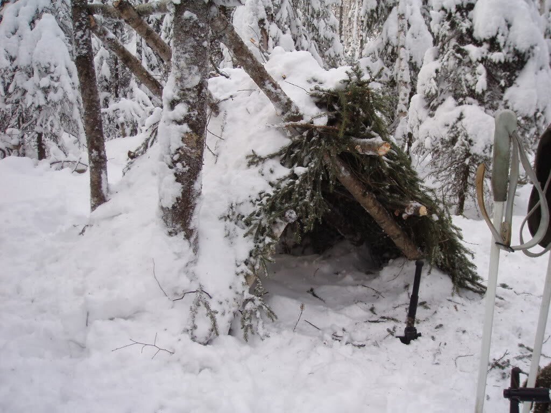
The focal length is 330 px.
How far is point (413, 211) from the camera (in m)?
3.514
